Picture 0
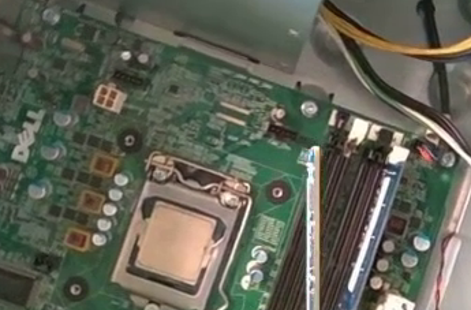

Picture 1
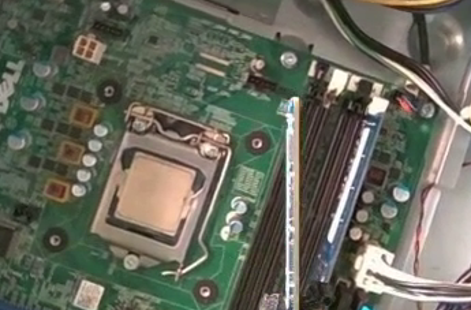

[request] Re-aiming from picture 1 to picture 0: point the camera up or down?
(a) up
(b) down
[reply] a
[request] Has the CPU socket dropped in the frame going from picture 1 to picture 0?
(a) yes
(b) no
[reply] a
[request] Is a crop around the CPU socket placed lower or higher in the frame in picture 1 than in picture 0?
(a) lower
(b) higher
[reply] b
